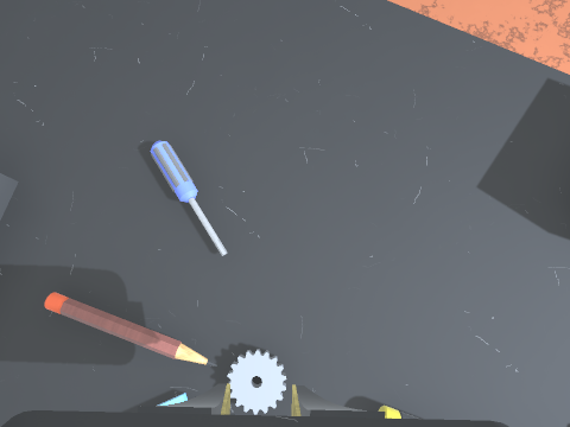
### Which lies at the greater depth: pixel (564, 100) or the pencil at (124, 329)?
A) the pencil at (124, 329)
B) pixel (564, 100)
B

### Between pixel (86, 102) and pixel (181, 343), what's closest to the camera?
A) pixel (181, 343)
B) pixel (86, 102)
A

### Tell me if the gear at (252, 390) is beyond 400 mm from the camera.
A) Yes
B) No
B

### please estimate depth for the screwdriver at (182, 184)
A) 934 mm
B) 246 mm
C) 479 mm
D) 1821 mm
B

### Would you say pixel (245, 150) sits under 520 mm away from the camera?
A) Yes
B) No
A

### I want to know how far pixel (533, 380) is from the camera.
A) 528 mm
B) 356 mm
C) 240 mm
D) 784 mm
C

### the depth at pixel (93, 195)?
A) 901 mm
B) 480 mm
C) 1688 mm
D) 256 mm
D

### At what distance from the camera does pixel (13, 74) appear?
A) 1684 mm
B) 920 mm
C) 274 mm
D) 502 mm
C

